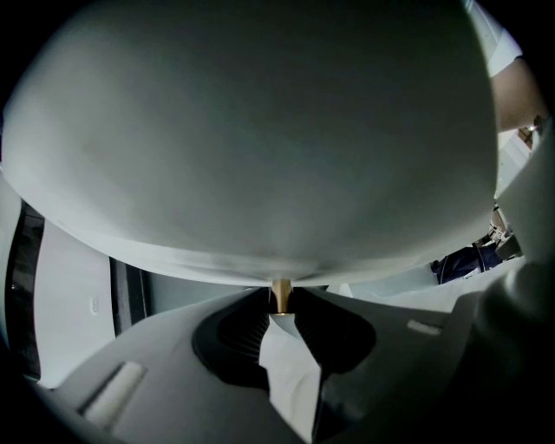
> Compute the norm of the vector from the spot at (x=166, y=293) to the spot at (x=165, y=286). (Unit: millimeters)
36 millimeters.
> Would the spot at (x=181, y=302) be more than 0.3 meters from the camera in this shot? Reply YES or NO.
YES.
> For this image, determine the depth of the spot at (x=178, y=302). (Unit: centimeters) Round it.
50 centimeters.
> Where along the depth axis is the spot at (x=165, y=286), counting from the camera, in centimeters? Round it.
51 centimeters.
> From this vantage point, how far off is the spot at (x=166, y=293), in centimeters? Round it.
50 centimeters.
